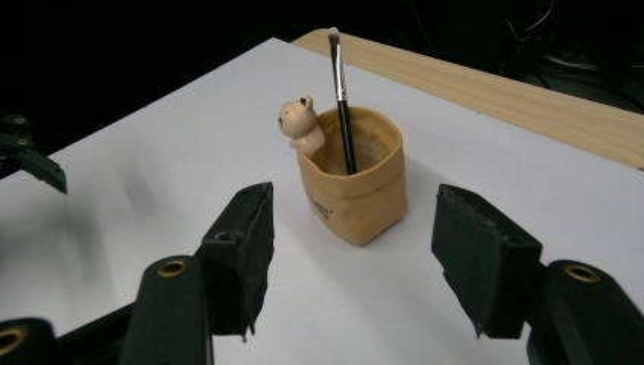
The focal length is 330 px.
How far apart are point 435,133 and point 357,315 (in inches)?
7.57

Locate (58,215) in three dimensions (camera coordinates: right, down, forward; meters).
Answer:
(-0.298, 0.037, 0.371)

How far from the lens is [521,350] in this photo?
183 mm

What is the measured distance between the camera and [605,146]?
292 millimetres

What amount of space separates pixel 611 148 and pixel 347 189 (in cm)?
25.6

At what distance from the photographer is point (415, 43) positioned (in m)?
1.38

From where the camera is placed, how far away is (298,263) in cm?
25.5

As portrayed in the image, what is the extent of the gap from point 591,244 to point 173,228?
333 millimetres

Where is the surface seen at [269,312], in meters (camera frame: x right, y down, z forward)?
(-0.037, 0.092, 0.233)

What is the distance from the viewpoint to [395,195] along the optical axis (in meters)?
0.23

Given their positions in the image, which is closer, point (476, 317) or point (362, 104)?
point (476, 317)

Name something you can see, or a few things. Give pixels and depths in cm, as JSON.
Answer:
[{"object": "thin makeup brush", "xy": [342, 105], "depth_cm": 23.5}]

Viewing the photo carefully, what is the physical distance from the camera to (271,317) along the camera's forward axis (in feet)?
0.76

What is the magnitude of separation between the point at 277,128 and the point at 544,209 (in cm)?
27.6

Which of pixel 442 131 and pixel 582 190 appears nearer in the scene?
pixel 582 190

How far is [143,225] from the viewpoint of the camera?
32.7 centimetres

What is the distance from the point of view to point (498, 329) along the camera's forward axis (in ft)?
0.24

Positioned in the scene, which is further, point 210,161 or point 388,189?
point 210,161
